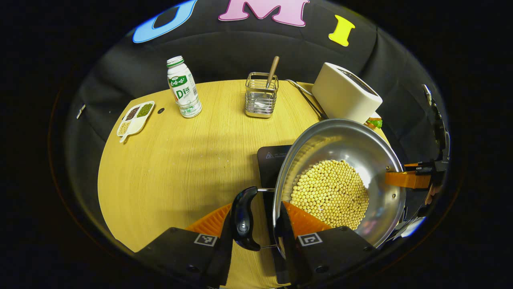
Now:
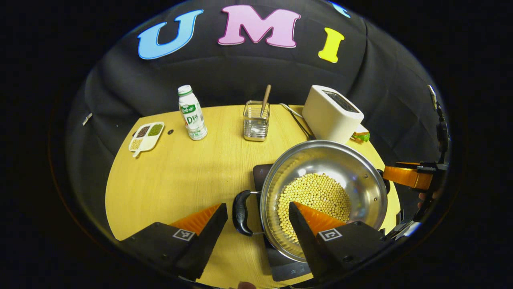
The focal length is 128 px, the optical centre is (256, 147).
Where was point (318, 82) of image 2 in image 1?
[330, 62]
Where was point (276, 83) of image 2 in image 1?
[283, 59]
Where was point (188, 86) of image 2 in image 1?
[179, 57]
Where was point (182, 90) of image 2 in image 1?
[172, 61]
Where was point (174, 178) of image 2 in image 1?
[162, 164]
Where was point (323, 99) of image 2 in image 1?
[339, 76]
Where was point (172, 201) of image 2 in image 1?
[160, 192]
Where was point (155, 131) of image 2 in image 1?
[144, 112]
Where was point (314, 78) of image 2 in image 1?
[324, 58]
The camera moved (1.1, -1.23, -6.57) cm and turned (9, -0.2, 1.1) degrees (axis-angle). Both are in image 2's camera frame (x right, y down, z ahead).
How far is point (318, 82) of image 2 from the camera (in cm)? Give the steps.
Match in image 1: (330, 62)
Lens distortion: too large to triangulate
Estimated depth: about 57.3 cm
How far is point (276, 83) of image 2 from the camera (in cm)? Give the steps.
Match in image 1: (283, 59)
Lens distortion: too large to triangulate
Estimated depth: about 55.3 cm
